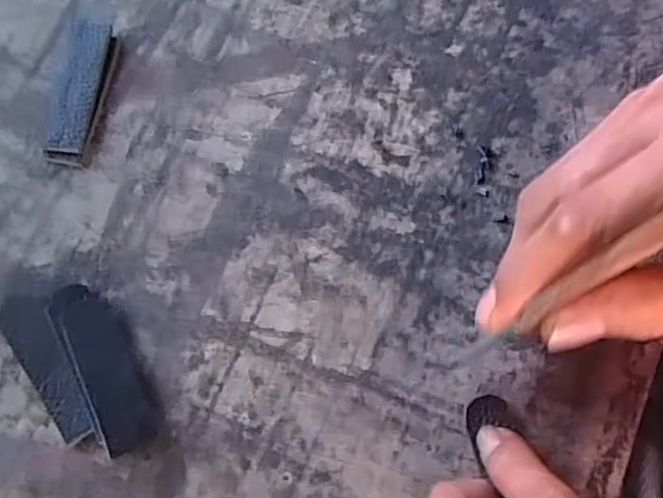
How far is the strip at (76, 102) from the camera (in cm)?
26.9
